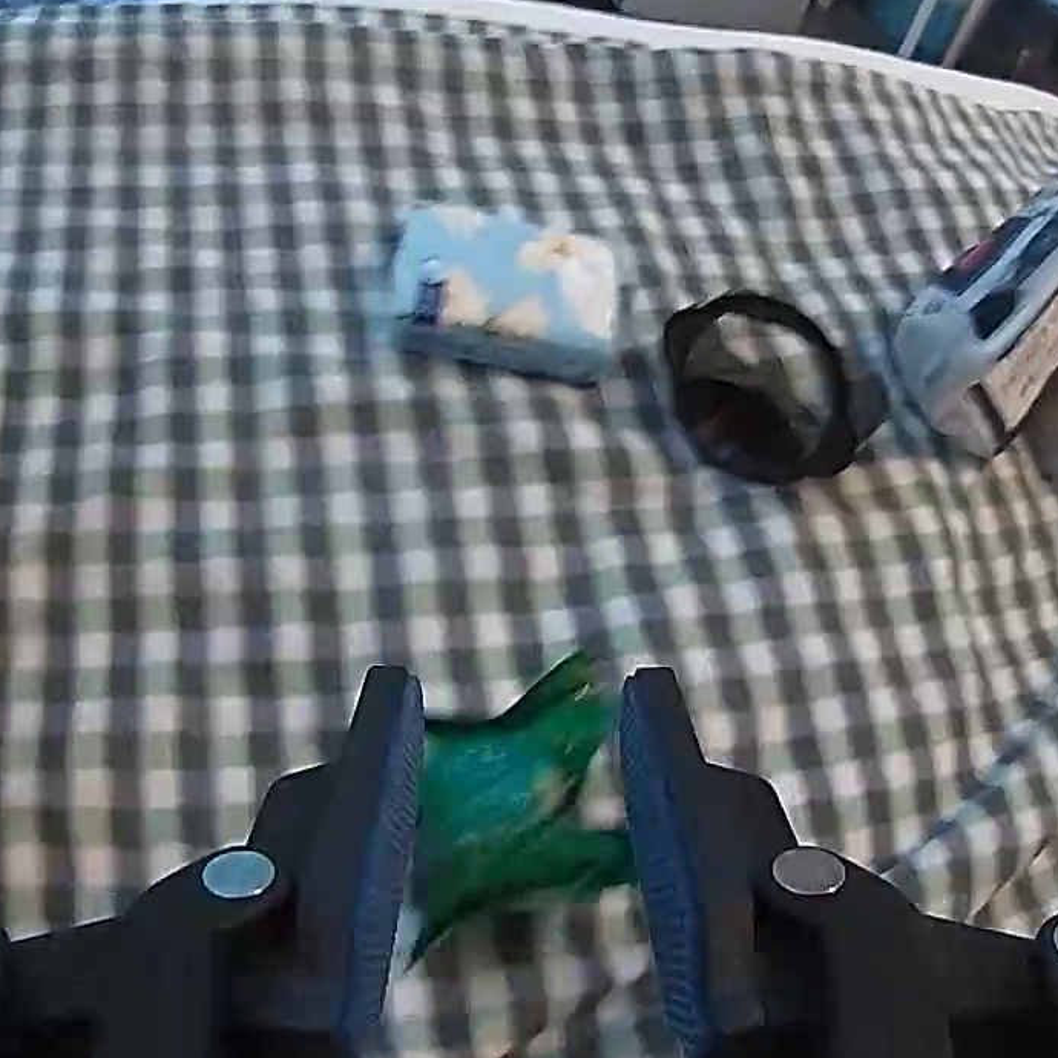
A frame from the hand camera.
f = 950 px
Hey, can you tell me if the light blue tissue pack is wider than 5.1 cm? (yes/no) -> Yes.
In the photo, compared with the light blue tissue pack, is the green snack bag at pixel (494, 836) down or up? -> down
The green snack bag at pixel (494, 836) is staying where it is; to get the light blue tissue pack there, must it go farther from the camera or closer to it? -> closer
